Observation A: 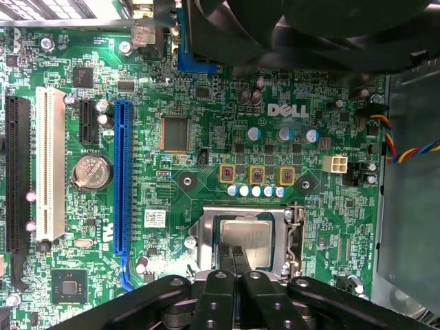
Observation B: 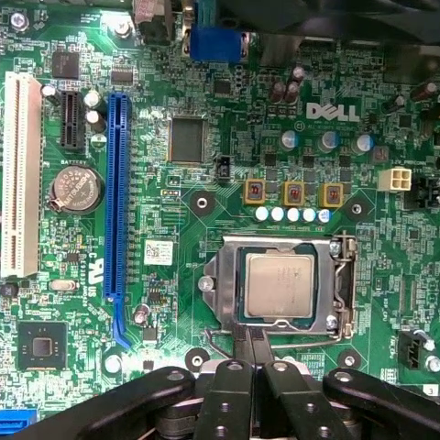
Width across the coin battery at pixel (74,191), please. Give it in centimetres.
2.3cm.

